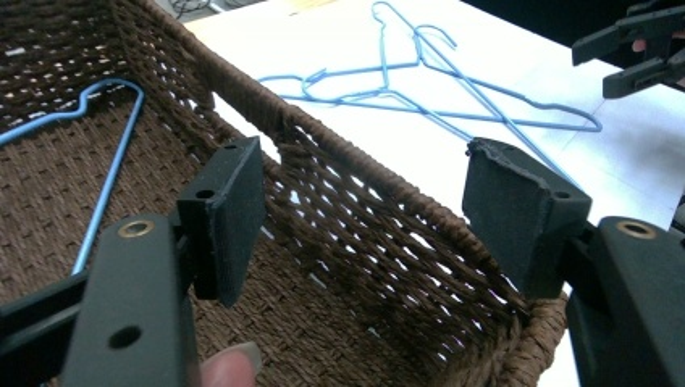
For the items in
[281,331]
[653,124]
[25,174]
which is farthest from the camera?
[653,124]

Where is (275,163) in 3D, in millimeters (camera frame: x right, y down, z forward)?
(-42, -19, 222)

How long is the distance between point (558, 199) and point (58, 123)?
14.87 inches

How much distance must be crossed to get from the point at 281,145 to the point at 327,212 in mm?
45

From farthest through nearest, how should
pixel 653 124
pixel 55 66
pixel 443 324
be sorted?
pixel 653 124
pixel 55 66
pixel 443 324

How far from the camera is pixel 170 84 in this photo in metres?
0.269

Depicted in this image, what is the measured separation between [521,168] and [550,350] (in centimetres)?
5.8

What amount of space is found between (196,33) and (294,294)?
1.333 feet

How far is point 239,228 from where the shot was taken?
9.0 centimetres

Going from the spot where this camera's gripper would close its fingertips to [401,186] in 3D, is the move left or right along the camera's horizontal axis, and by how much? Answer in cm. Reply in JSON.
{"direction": "right", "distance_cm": 2.0}

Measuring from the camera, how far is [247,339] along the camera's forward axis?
208mm

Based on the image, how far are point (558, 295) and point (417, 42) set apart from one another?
1.517ft

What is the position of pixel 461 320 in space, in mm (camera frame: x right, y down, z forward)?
(53, 57, 156)

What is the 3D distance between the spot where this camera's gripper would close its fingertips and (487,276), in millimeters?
70

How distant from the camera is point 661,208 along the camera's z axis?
1.068 ft

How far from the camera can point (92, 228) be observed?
23.7cm

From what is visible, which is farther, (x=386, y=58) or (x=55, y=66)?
(x=386, y=58)

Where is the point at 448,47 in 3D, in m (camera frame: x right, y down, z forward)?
(0.148, -0.205, 0.488)

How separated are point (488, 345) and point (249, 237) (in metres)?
0.107

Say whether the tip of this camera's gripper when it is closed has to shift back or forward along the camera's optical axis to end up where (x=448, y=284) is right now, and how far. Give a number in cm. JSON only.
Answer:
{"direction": "forward", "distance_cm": 4.5}

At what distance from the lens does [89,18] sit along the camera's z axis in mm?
286

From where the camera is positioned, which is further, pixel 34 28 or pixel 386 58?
pixel 386 58

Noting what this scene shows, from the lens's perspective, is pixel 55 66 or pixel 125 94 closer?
pixel 55 66

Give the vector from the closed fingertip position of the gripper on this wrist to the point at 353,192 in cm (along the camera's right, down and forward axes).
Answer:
(0.0, 0.4, 6.7)

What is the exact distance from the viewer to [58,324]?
2.49 inches

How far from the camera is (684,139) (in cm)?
39.8

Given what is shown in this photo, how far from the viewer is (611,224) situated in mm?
73
